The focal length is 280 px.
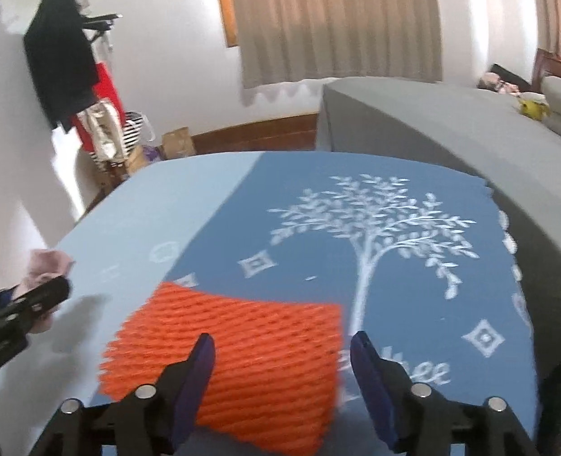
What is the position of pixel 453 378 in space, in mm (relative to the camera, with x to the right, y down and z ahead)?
(106, 88, 126)

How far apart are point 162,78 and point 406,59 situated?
6.128 feet

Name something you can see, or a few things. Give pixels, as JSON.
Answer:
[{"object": "orange foam net", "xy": [246, 364]}]

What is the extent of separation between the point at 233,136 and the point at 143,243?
1.941m

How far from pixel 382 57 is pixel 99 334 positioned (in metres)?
2.310

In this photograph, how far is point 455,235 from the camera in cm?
22.7

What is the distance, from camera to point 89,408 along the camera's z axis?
0.056 m

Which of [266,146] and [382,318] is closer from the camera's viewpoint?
[382,318]

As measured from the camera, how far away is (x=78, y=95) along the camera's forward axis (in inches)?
33.11

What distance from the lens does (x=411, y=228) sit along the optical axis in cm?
24.4

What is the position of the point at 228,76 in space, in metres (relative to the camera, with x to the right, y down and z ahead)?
(-0.376, -1.135, 1.809)

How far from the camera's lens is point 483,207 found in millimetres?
258

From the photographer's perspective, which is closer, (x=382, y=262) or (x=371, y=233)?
(x=382, y=262)

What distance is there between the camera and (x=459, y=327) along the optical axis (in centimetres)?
15.3

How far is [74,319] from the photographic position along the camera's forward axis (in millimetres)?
208

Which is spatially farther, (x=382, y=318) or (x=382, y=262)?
(x=382, y=262)

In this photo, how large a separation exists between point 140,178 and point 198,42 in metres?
1.739

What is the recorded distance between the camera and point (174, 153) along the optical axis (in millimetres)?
1955
